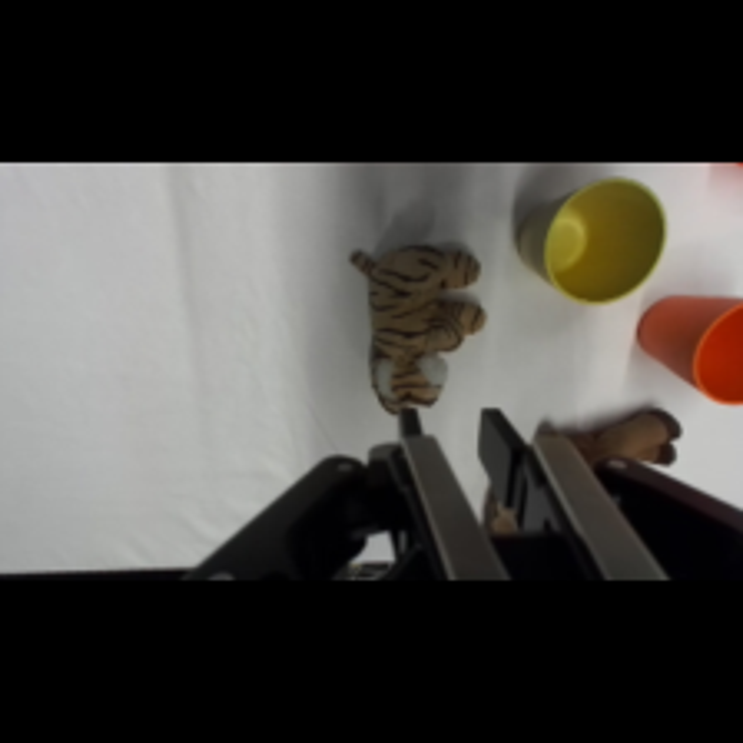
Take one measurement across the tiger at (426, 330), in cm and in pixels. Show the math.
Physical size ≈ 11.8 cm
Edge pixels: (413, 247), (437, 394)
Size in pixels = √((437 - 413)² + (394 - 247)²) = 149 px
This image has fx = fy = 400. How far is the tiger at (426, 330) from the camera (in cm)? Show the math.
Distance from the camera = focal length · physical size / size in pixels = 400 · 11.8 / 149 = 31.7 cm
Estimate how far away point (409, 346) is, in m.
0.313
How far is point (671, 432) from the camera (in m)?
0.373
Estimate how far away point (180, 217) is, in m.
0.333
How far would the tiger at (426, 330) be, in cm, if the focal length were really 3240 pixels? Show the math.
Distance from the camera = focal length · physical size / size in pixels = 3240 · 11.8 / 149 = 256.6 cm
